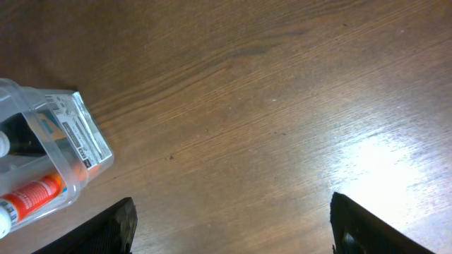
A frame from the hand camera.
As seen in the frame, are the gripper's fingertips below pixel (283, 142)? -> yes
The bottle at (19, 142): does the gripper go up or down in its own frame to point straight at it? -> down
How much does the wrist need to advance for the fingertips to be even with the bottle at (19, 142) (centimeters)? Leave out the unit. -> 13.1
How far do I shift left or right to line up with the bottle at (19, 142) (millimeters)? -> left by 211
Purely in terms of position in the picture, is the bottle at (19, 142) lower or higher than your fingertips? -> higher
